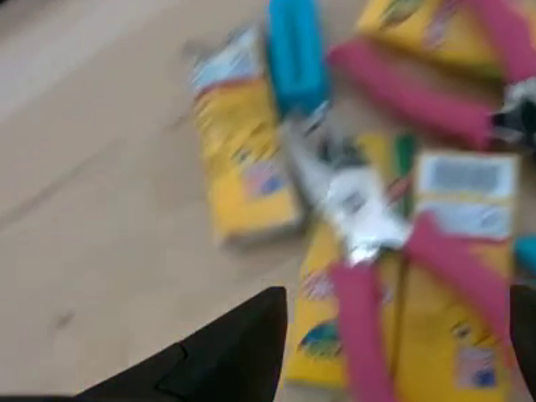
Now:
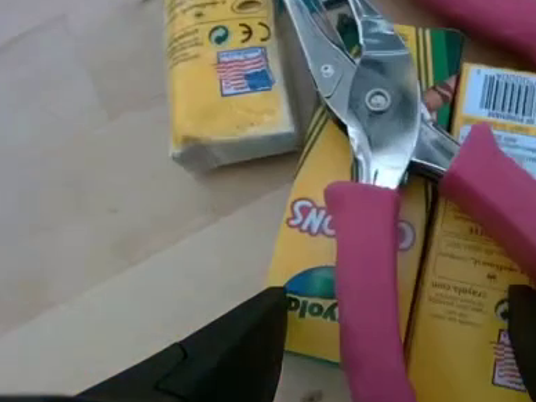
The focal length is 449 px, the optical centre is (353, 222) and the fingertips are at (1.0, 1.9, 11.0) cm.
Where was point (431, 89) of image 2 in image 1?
[396, 182]
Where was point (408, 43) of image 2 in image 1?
[372, 151]
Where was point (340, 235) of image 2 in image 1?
[339, 297]
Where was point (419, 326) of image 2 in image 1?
[402, 350]
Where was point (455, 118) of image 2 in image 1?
[412, 197]
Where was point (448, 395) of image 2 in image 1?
[425, 394]
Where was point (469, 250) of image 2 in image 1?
[433, 293]
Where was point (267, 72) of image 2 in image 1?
[277, 178]
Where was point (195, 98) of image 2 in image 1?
[229, 203]
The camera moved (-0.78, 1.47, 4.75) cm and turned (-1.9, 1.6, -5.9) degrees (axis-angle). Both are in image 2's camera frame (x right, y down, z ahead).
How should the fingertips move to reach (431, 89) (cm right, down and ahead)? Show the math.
In image 1: (396, 182)
Lens distortion: small
Without the rotation = (396, 182) rotated by (1.9, -1.6, 5.9) degrees = (388, 171)
Shift in y = 171 − 89 = 82 px
Pixels from centre = 171 − 222 = -51 px
Depth = (focal length × move down − pixels from centre × move ahead) / shift = (449 × 1.47 − (-51) × 4.75) / 82 = (660.03 − (-242.25)) / 82 = 902.28 / 82 = 11.0 cm
Right of the camera = (x − centre x) × depth / focal length = (431 − 353) × 11.0 / 449 = 1.9 cm
Down from the camera = (y − centre y) × depth / focal length = (89 − 222) × 11.0 / 449 = -3.3 cm
From the fingertips = (right, down, depth) − fingertips = (1.9, -3.3, 11.0) − (1.0, 1.9, 11.0) = (0.9, -5.2, 0.0) cm
Between the fingers? no
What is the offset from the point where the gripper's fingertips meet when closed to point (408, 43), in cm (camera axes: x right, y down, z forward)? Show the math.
In image 1: (372, 151)
Lens distortion: small
Without the rotation = (372, 151) rotated by (1.9, -1.6, 5.9) degrees = (368, 137)
Shift in y = 137 − 43 = 94 px
Pixels from centre = 137 − 222 = -85 px
Depth = (focal length × move down − pixels from centre × move ahead) / shift = (449 × 1.47 − (-85) × 4.75) / 94 = (660.03 − (-403.75)) / 94 = 1063.78 / 94 = 11.3 cm
Right of the camera = (x − centre x) × depth / focal length = (408 − 353) × 11.3 / 449 = 1.4 cm
Down from the camera = (y − centre y) × depth / focal length = (43 − 222) × 11.3 / 449 = -4.5 cm
From the fingertips = (right, down, depth) − fingertips = (1.4, -4.5, 11.3) − (1.0, 1.9, 11.0) = (0.4, -6.4, 0.3) cm
Between the fingers? no
